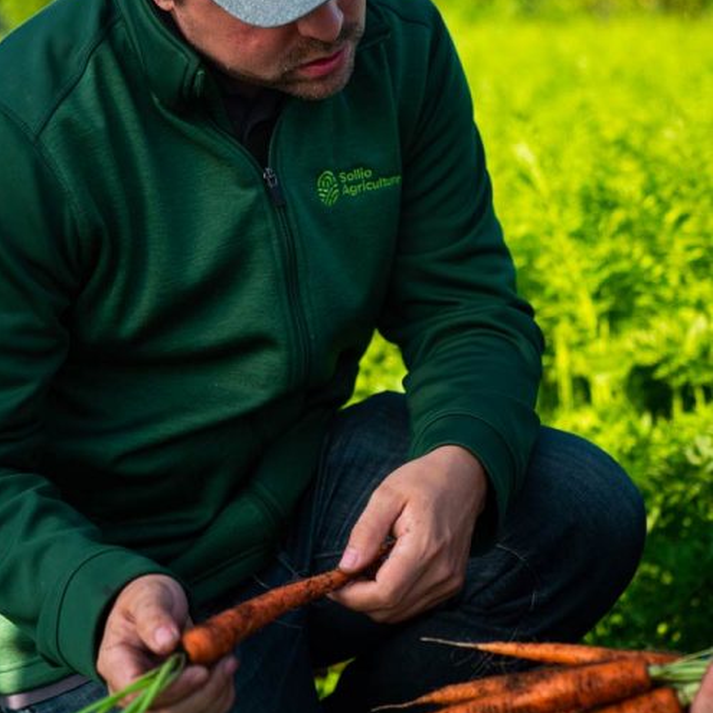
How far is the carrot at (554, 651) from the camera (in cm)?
202.3
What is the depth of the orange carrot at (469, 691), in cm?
203.3
